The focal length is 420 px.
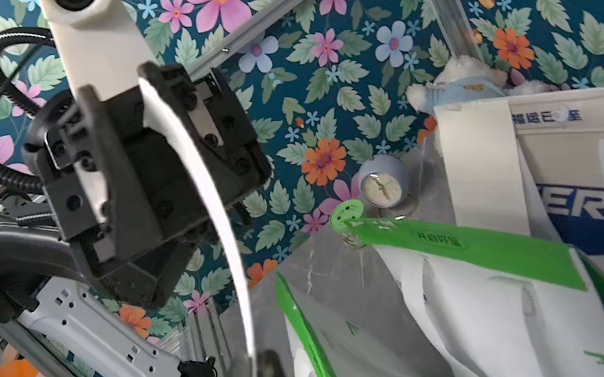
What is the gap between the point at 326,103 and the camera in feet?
2.882

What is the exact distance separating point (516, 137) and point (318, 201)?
56.8 cm

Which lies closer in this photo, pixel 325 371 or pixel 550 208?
pixel 325 371

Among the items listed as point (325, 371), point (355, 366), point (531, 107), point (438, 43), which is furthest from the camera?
point (438, 43)

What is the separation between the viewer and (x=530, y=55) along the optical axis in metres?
0.799

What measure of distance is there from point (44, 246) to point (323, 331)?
245 millimetres

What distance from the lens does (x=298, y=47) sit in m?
0.818

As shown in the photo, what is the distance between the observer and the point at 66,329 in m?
0.464

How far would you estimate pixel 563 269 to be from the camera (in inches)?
10.96

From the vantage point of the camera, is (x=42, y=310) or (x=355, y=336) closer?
(x=355, y=336)

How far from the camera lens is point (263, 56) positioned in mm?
801

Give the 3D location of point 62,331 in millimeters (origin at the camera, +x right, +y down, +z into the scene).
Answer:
(-273, 151, 463)

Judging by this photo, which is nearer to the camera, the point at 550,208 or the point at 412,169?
the point at 550,208

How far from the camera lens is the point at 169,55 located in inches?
28.90

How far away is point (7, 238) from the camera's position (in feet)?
1.168

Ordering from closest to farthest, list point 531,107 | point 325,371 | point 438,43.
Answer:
point 325,371 < point 531,107 < point 438,43

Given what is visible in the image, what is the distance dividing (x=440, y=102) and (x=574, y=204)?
418 millimetres

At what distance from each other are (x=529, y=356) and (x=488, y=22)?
0.675 metres

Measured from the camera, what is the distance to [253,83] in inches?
31.95

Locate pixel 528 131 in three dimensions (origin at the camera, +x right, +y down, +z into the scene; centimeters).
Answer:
(19.3, -4.9, 39.4)

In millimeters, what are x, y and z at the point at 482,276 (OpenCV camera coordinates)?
(121, 54, 319)

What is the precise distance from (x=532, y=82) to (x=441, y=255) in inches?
23.10

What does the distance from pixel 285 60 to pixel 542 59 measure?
1.475 feet
